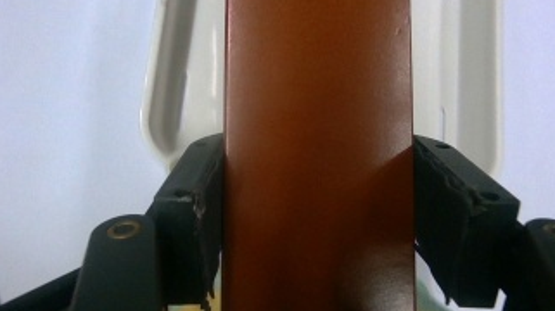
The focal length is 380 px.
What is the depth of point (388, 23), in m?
0.08
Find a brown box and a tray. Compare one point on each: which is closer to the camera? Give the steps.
Brown box: pixel (317, 139), depth ≈ 8.0 cm
Tray: pixel (173, 69), depth ≈ 22.3 cm
Compare the depths: 8.0 < 22.3
Closer to the camera: brown box
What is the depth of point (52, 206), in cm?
20.7
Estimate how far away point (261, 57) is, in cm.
8.1
